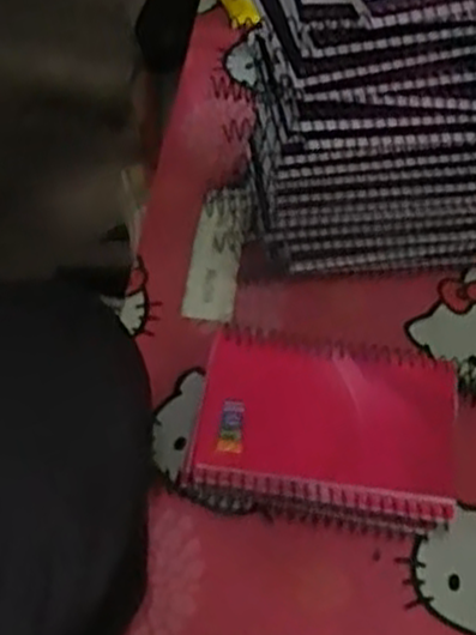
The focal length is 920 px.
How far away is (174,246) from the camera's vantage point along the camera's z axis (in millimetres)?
581

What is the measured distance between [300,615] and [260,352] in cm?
13.3

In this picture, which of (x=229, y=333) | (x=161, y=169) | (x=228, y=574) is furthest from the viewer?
(x=161, y=169)

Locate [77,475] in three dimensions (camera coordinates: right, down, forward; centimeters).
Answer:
(-6.2, 6.1, 36.5)

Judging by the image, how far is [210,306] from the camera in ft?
1.845

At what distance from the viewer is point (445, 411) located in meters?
0.505

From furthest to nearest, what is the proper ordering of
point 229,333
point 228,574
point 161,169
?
point 161,169 > point 229,333 > point 228,574

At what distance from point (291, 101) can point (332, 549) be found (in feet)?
0.747

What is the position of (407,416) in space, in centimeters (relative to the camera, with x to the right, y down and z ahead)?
(9.1, 5.2, 49.9)

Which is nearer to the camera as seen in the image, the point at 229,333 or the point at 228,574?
the point at 228,574

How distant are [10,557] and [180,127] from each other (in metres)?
0.394

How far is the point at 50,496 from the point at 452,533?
225mm

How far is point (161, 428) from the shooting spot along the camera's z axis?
1.702 feet

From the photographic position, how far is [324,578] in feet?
1.538

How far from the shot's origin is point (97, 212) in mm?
1699

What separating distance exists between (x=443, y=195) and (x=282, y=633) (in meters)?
0.252

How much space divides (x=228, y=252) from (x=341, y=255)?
0.069m

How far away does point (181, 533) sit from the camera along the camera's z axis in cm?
48.1

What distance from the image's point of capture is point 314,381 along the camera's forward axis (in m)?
0.496

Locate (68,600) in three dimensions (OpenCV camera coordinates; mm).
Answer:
(-67, 111, 377)

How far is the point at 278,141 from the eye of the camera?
0.478 m

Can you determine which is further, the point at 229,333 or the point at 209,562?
the point at 229,333
